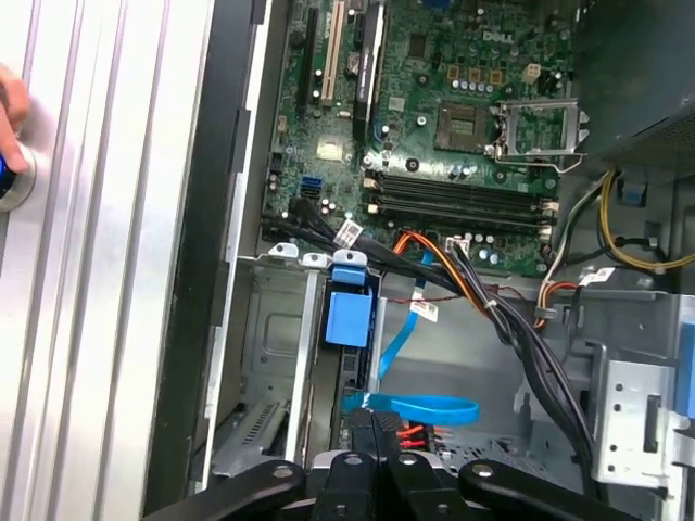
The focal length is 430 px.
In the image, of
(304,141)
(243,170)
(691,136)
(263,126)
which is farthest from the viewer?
(304,141)

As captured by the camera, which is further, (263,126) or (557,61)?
(557,61)

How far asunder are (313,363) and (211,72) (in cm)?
15.3

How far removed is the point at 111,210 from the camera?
0.384 m

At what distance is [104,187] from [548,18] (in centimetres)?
41.9

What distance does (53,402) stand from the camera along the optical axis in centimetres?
37.6

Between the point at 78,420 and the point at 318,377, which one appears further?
the point at 78,420

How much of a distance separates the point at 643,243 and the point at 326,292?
30.8 cm

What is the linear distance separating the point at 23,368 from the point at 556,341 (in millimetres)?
444

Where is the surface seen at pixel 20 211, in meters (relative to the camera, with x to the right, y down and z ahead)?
(-0.292, -0.049, 0.383)

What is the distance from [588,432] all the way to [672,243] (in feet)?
0.722

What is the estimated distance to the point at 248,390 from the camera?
0.370 m

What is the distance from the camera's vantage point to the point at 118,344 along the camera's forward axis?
378 millimetres

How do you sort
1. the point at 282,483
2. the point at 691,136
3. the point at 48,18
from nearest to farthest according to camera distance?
the point at 282,483
the point at 691,136
the point at 48,18

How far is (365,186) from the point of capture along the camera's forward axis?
0.343 metres

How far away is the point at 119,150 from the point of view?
1.267ft

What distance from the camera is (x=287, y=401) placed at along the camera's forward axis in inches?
14.48

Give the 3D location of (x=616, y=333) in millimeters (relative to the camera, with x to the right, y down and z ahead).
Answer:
(168, 42, 265)

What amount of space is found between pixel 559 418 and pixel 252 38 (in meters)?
0.268

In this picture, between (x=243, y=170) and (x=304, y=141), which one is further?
(x=304, y=141)

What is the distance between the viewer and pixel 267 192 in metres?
0.363

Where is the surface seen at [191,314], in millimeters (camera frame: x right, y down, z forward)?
(-72, 23, 203)

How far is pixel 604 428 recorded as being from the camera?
213mm
